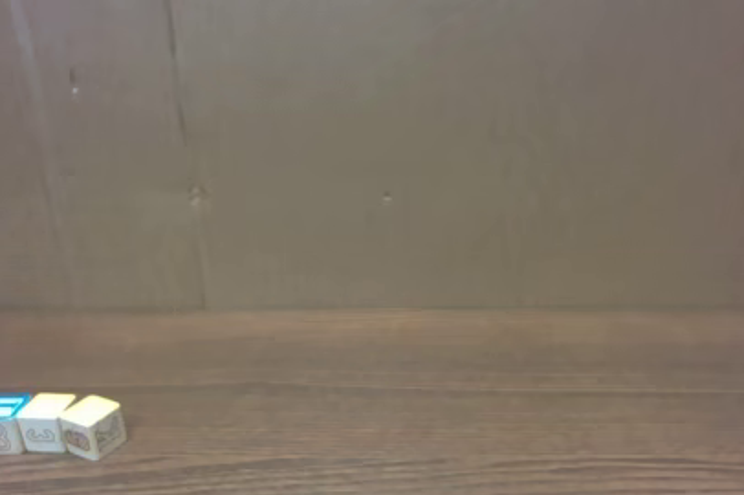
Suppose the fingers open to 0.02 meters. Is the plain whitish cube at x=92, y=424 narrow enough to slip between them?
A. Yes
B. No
B
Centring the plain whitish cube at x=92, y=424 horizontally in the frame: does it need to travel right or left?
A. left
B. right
B
